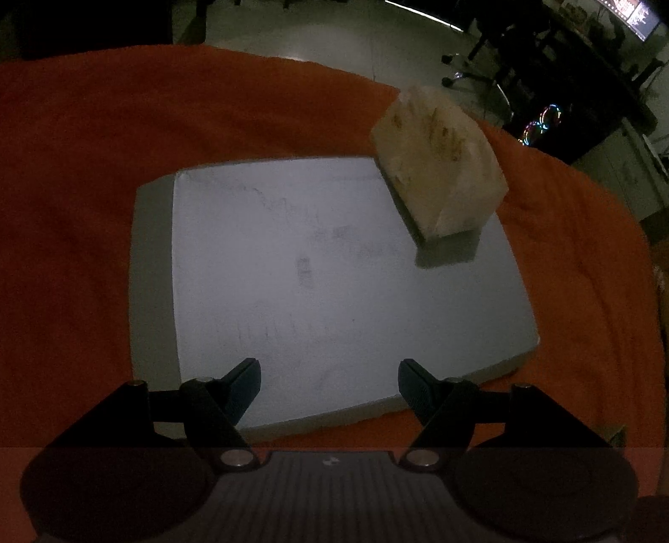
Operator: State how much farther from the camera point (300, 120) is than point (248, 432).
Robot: 14.1 cm.
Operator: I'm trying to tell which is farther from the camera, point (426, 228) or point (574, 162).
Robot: Point (574, 162).
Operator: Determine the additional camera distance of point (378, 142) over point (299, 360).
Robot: 8.7 cm.
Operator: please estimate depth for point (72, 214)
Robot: 23.2 cm.
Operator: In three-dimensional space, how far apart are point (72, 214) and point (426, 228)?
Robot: 35.5 cm.
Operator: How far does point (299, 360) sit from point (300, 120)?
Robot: 27.5 cm.
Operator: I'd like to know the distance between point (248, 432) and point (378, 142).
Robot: 30.6 cm.
